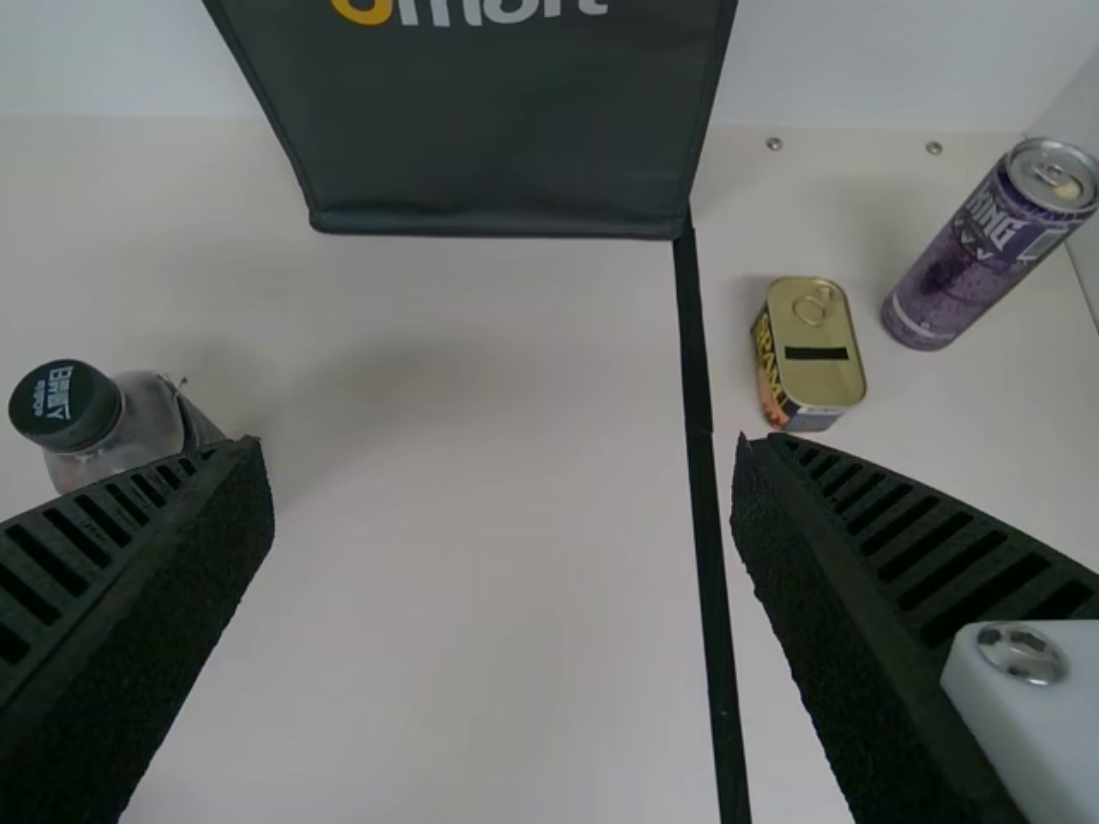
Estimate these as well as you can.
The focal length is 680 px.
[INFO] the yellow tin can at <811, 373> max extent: 0.11 m.
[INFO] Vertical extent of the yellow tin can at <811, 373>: 0.05 m.
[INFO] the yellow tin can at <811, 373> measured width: 0.06 m.
